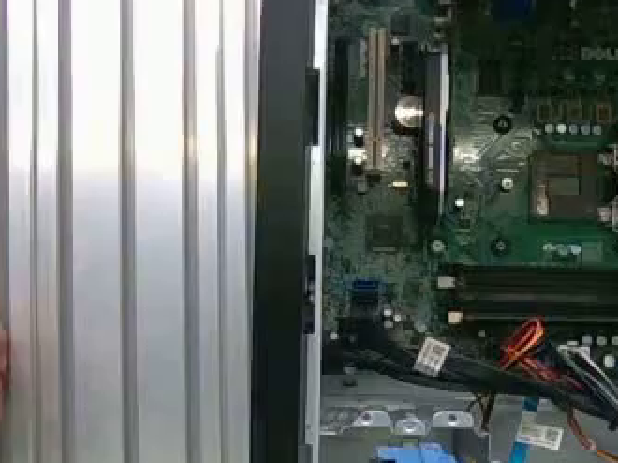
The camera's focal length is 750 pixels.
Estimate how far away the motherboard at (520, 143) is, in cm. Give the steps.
True size ≈ 21.0 cm
Edge pixels: (501, 341), (535, 3)
Size in the image = √((535 − 501)² + (341 − 3)²) = 340 px
Depth = focal length × true size ÷ size in the image = 750 × 21.0 ÷ 340 = 46.3 cm
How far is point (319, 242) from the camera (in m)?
0.303
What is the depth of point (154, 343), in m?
0.473
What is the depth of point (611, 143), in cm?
45.8
